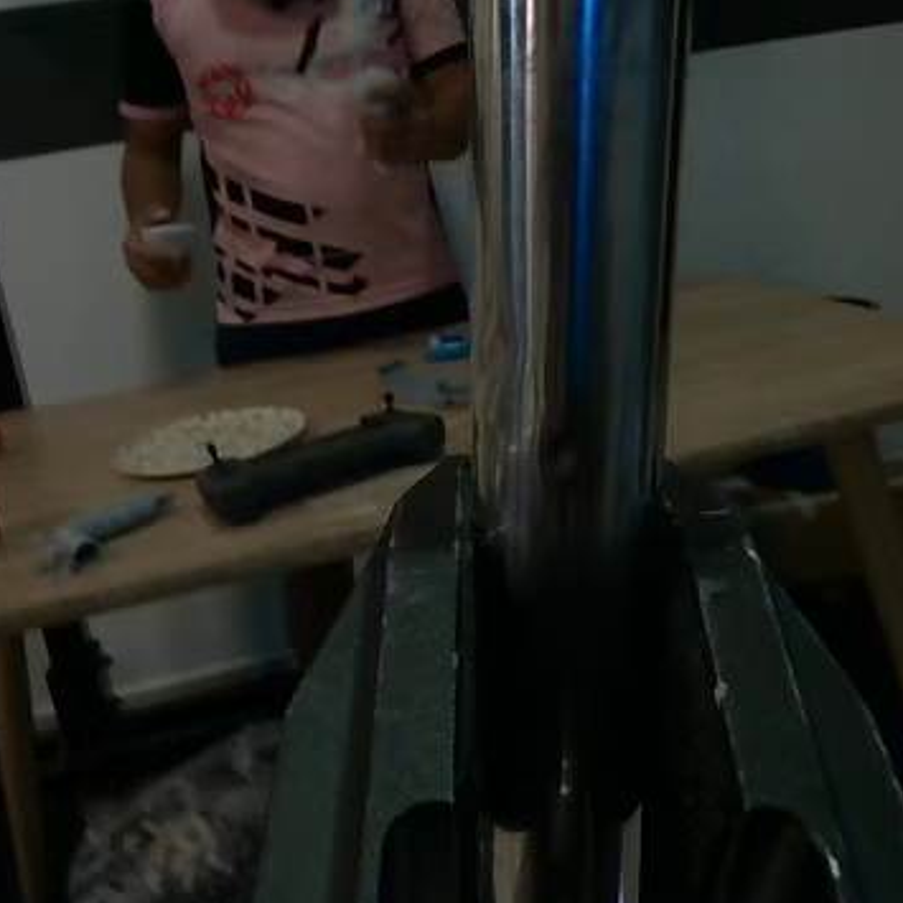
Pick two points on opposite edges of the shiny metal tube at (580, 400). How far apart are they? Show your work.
Physical size ~ 1.5 cm
Endpoints: (477, 397), (665, 403)
Apparent size = sqrt((665 - 477)**2 + (403 - 397)**2) = 188 px
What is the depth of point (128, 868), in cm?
124.4
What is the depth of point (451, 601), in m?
0.08
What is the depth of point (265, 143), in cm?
118.6
